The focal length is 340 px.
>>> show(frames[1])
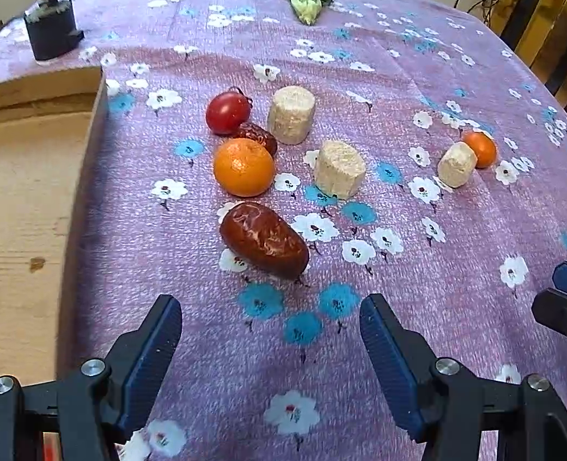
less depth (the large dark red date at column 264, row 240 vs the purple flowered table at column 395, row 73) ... The large dark red date
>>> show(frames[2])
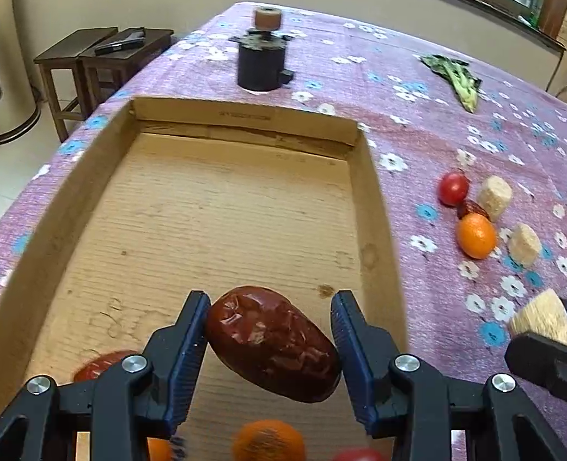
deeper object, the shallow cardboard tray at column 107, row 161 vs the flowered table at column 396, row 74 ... The flowered table
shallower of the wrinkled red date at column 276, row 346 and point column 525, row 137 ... The wrinkled red date at column 276, row 346
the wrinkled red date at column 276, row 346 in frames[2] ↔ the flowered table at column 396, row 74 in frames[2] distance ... 19.0 inches
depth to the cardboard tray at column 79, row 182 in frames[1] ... 6.0 inches
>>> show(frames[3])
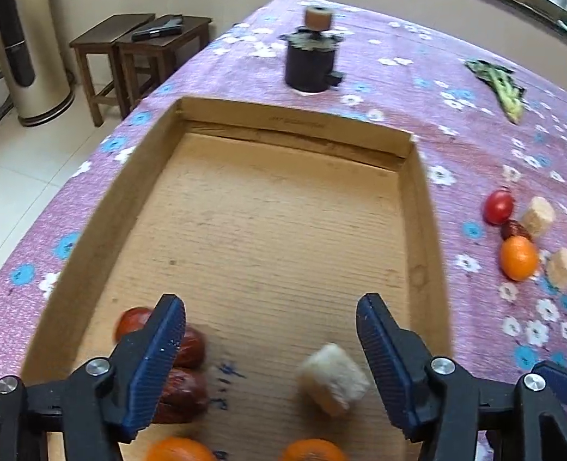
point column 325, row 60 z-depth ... 12.9 inches
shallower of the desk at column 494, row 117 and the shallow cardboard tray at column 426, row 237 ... The shallow cardboard tray
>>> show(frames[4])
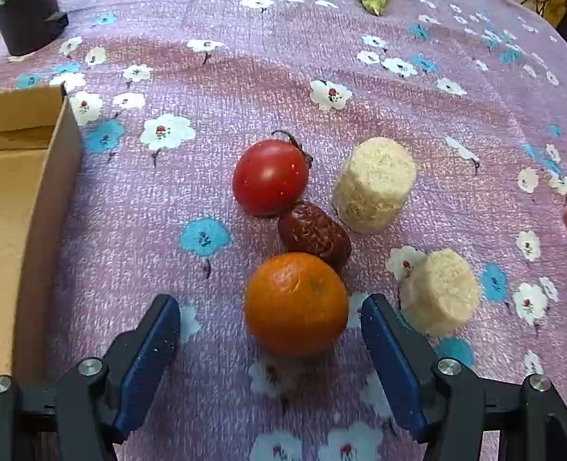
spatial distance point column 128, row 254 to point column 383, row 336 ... 4.0 inches
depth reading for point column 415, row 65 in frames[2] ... 19.6 inches
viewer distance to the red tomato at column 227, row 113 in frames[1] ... 8.5 inches
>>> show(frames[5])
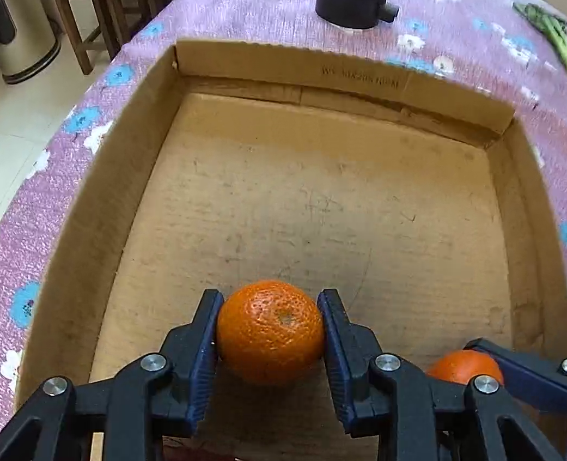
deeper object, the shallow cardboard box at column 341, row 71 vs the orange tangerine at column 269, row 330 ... The shallow cardboard box
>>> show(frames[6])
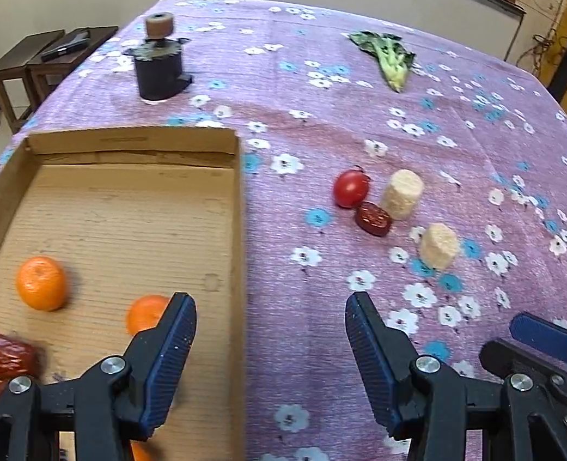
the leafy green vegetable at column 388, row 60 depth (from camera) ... 17.0 inches
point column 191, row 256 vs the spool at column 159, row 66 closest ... Point column 191, row 256
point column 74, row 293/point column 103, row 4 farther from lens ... Point column 103, row 4
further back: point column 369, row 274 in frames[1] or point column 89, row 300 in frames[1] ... Point column 369, row 274 in frames[1]
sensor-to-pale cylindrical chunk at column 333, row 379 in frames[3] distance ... 5.8 inches
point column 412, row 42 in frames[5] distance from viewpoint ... 9.0 inches
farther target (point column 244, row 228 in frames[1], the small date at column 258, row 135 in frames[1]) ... The small date at column 258, row 135 in frames[1]
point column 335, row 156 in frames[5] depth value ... 6.6 inches
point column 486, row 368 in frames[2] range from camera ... 7.1 inches
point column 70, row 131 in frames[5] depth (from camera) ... 6.4 inches
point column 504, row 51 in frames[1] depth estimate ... 19.1 inches
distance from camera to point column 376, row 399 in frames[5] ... 2.8 inches
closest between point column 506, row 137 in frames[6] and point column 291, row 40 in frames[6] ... Point column 506, row 137 in frames[6]
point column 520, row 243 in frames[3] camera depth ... 8.4 inches
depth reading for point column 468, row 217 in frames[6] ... 11.3 inches
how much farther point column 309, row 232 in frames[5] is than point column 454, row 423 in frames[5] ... 3.2 inches
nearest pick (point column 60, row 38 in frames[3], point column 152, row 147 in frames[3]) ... Point column 152, row 147 in frames[3]
